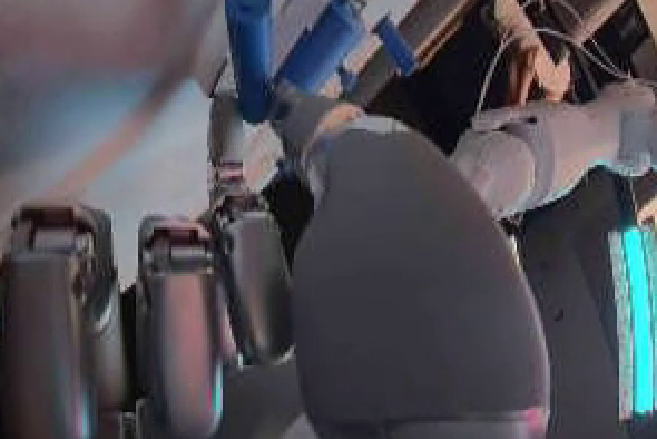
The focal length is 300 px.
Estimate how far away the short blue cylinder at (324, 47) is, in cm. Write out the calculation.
Physical size ≈ 2.0 cm
Edge pixels: (305, 31), (341, 61)
Size in pixels = √((341 - 305)² + (61 - 31)²) = 47 px
Depth = focal length · physical size / size in pixels = 300 · 2.0 / 47 = 12.8 cm
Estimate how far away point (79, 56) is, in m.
0.072
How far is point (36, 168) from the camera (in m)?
0.086
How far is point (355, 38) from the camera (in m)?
0.126
